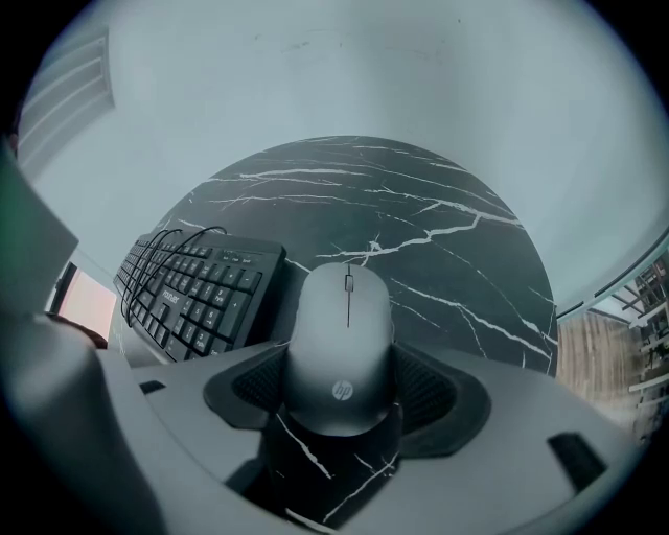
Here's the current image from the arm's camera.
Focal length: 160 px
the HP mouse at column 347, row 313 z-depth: 7.9 centimetres
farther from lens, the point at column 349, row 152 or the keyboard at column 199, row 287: the point at column 349, row 152
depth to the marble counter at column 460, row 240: 13.5 centimetres
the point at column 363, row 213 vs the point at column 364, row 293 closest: the point at column 364, row 293
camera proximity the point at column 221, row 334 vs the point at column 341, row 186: the point at column 221, row 334
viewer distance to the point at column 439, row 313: 10.6 centimetres
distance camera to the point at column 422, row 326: 10.4 centimetres
